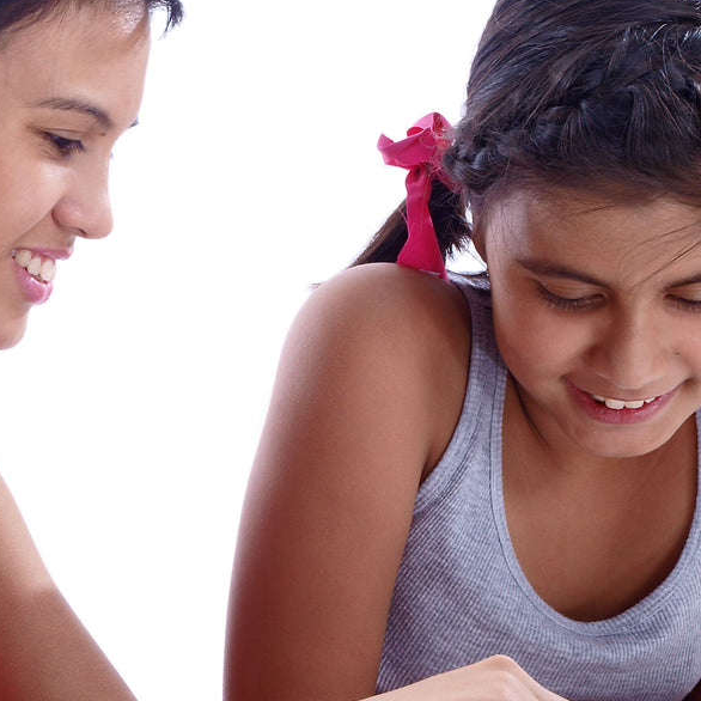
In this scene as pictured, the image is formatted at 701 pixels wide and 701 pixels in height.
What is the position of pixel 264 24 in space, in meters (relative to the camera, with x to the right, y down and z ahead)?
(-0.15, -0.55, 2.58)

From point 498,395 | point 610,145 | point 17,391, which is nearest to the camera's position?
point 610,145

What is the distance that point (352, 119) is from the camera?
2625 mm

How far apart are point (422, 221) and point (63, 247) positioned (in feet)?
1.16

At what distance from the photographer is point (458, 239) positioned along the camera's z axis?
1.27m

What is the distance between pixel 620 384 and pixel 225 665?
37cm

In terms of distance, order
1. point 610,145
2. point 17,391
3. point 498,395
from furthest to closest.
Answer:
point 17,391, point 498,395, point 610,145

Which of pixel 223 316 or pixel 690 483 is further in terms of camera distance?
pixel 223 316

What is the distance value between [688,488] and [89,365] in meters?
1.38

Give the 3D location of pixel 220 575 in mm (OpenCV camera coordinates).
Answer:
(-220, 382, 2540)

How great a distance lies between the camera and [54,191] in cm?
94

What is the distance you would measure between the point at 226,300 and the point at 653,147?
159 cm

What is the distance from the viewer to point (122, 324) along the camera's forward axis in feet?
8.11

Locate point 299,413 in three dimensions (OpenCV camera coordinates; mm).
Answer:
(-38, 47, 1127)

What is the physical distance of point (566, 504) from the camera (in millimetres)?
1245

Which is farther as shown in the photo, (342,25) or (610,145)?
(342,25)

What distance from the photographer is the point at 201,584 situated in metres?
2.52

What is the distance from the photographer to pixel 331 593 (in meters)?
1.09

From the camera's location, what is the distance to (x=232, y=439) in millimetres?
2562

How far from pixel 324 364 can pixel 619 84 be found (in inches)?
11.4

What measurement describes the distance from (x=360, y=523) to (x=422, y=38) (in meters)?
1.72

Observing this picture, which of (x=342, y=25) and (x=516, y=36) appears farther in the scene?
(x=342, y=25)

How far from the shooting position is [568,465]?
125 cm
